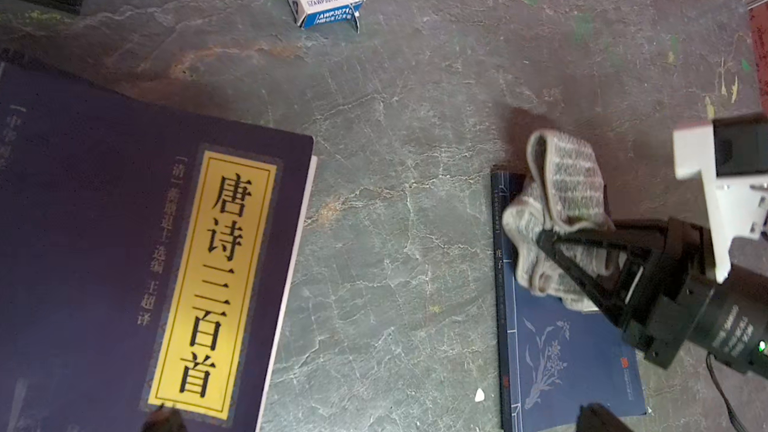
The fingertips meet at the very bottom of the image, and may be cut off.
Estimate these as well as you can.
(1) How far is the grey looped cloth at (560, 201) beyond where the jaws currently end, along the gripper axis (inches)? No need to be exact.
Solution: About 8 inches
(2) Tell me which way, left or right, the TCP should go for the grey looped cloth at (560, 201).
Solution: Right
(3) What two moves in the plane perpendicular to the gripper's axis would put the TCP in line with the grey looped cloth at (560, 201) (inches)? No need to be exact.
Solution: Right by 5 inches and down by 2 inches
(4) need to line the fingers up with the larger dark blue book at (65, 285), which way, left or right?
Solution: Left
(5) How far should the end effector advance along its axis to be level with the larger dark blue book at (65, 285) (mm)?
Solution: About 53 millimetres
